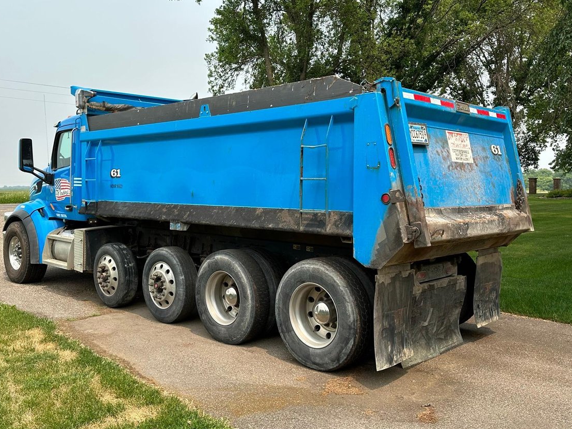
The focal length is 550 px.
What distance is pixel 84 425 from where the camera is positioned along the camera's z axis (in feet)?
12.6

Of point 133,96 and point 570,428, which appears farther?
point 133,96

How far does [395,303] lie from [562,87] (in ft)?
23.1

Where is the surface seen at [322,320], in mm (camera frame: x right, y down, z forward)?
(336, 989, 5147)

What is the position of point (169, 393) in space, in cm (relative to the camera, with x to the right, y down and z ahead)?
(-96, 147, 453)

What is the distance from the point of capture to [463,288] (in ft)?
18.5

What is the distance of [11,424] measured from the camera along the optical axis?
3824 mm

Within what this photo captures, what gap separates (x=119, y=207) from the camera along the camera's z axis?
291 inches

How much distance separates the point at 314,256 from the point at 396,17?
20127 millimetres

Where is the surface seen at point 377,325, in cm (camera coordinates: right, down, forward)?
(77, 93, 464)

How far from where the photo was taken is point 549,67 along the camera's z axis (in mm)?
9966

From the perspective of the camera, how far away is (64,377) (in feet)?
15.4

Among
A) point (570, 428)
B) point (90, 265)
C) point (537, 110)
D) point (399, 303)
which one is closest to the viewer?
point (570, 428)

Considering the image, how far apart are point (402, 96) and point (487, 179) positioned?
165 centimetres

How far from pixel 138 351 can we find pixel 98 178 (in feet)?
10.2

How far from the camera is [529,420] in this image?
411 cm

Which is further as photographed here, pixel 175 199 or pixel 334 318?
pixel 175 199

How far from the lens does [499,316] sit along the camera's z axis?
21.8 ft

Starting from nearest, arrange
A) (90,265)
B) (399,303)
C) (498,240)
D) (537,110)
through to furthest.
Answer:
(399,303) < (498,240) < (90,265) < (537,110)

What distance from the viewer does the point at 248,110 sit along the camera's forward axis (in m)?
5.57

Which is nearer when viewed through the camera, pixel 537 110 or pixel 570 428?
pixel 570 428

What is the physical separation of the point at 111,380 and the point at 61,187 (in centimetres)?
478

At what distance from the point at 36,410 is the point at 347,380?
2548mm
